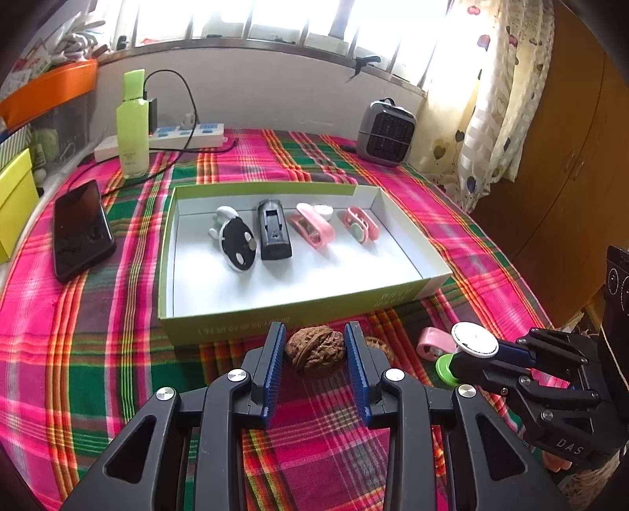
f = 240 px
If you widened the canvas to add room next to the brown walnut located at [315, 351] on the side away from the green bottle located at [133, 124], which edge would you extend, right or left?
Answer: right
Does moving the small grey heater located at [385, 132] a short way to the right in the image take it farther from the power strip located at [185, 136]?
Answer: yes
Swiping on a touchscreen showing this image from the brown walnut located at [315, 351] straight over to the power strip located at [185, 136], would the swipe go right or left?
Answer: left
